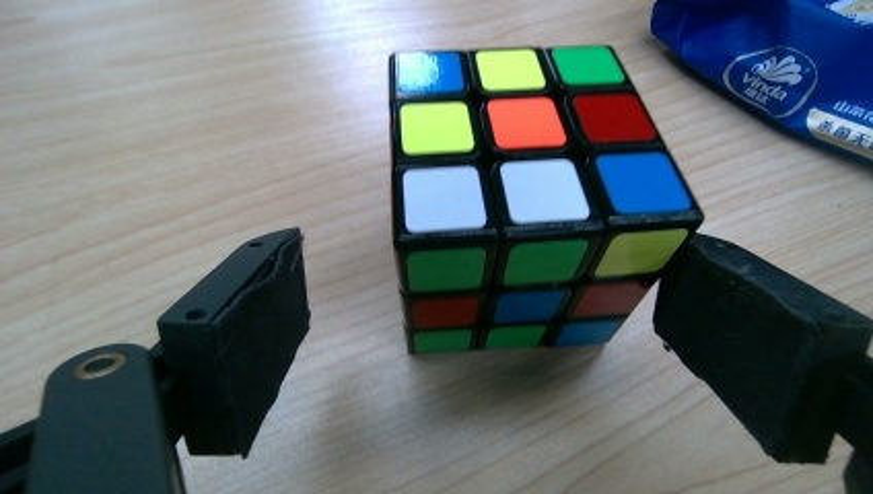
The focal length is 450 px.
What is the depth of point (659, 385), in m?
0.120
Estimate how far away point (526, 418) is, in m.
0.116
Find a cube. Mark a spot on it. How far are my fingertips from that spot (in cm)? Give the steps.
Where the fingertips would meet: pixel (475, 255), depth ≈ 11.2 cm
Cube: pixel (530, 194), depth ≈ 7.4 cm
Ahead = object depth - fingertip depth = 7.4 - 11.2 = -3.8 cm
Right of the fingertips ≈ 0.6 cm
Down from the fingertips ≈ -1.1 cm
Straight-line distance = √(ahead² + right² + down²) = √((-3.8)² + 0.6² + (-1.1)²) = 4.0 cm
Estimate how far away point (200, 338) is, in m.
0.063
